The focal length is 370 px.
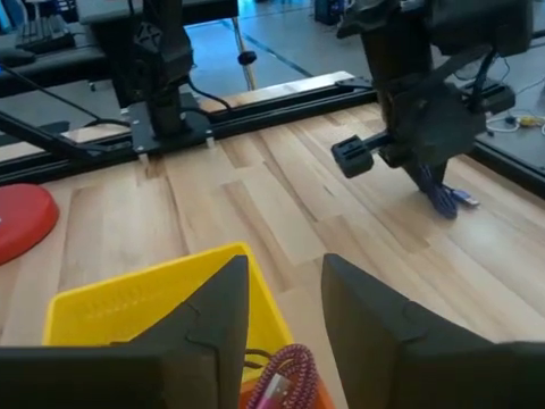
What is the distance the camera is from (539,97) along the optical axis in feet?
8.70

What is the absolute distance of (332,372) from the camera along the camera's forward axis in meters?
0.28

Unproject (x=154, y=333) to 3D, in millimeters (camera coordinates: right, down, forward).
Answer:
(-20, 21, 60)

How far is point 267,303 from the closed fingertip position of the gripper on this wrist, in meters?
0.15

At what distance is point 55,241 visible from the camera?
0.42 meters

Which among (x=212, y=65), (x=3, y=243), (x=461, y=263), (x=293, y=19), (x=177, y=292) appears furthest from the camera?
(x=293, y=19)

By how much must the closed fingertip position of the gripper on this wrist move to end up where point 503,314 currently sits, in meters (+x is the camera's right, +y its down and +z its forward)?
(0.185, 0.071, 0.200)

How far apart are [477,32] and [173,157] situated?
42.0 centimetres

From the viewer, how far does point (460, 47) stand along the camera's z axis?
314 mm

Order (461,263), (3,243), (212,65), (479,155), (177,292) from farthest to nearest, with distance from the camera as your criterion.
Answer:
(212,65) > (479,155) > (3,243) > (461,263) > (177,292)

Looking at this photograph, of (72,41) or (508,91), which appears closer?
(508,91)

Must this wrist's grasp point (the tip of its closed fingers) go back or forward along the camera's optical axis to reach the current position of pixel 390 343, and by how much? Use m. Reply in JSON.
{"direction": "back", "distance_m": 0.044}

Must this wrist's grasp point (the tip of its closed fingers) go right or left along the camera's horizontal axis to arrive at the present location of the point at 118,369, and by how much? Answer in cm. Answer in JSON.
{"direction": "left", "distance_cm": 1.9}

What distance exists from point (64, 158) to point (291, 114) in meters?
0.37

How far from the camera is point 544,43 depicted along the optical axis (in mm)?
3520

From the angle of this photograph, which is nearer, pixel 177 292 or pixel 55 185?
pixel 177 292

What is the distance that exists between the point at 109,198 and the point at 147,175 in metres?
0.07

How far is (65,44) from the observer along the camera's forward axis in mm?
962

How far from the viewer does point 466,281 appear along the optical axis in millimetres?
339

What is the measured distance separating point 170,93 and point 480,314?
1.552 ft

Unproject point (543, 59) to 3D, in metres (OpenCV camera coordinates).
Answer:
(2.276, -1.219, 3.207)

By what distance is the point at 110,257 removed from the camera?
15.57 inches

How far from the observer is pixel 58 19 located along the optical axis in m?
1.11

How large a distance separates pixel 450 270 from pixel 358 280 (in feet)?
0.99

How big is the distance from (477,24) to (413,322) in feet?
1.03

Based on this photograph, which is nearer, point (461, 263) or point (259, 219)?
point (461, 263)

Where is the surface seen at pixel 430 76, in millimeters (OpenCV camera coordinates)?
(145, -117, 345)
